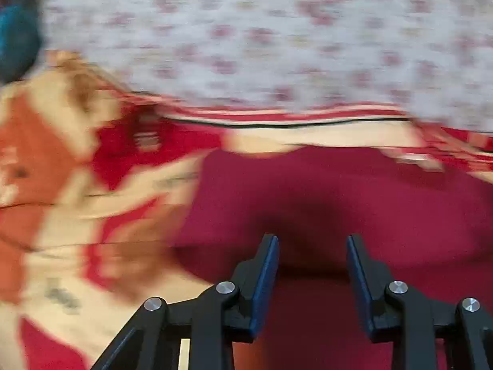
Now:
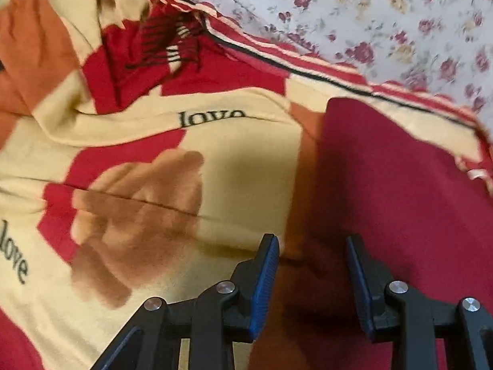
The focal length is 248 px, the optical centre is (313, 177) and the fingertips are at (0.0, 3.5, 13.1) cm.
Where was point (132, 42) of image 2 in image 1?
[112, 138]
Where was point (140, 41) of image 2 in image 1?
[118, 136]
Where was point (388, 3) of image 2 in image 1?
[292, 44]
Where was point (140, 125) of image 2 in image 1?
[137, 194]
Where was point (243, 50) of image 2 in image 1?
[194, 122]
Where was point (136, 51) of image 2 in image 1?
[117, 144]
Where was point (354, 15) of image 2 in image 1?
[267, 65]
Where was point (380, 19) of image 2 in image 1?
[288, 60]
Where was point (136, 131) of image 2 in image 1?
[135, 199]
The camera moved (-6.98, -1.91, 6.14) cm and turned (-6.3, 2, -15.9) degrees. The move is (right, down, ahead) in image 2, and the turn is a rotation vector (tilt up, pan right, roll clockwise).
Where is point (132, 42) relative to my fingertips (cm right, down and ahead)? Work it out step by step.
Match in image 1: (112, 138)
Lens distortion: too large to triangulate
Depth by eye ≈ 16.1 cm
Right of the camera ≈ -17.3 cm
Down from the camera ≈ -12.8 cm
From the fingertips = (right, down, depth) - fingertips = (-17.3, -12.8, 16.1) - (0.0, 3.5, 13.1) = (-17.3, -16.3, 3.0) cm
If I closed now, would that point be between the fingertips? no
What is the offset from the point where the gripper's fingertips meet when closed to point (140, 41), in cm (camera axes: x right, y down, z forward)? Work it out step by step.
Match in image 1: (118, 136)
Lens distortion: too large to triangulate
Depth by eye ≈ 16.4 cm
Right of the camera ≈ -16.5 cm
Down from the camera ≈ -12.9 cm
From the fingertips = (right, down, depth) - fingertips = (-16.5, -12.9, 16.4) - (0.0, 3.5, 13.1) = (-16.5, -16.4, 3.3) cm
If I closed now, would that point be between the fingertips? no
